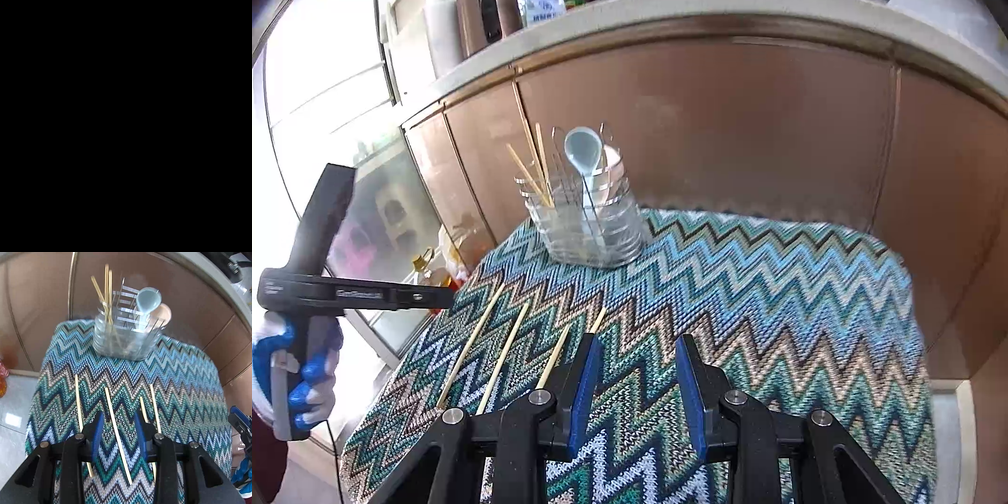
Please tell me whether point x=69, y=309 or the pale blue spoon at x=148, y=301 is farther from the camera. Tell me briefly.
It's point x=69, y=309.
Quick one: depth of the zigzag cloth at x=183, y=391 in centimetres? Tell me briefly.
The camera is 29.3 cm from the zigzag cloth at x=183, y=391.
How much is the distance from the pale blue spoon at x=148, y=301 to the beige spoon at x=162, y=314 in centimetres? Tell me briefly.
Roughly 3.9 cm.
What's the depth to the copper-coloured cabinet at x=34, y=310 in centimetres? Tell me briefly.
Estimated at 26.2 cm.
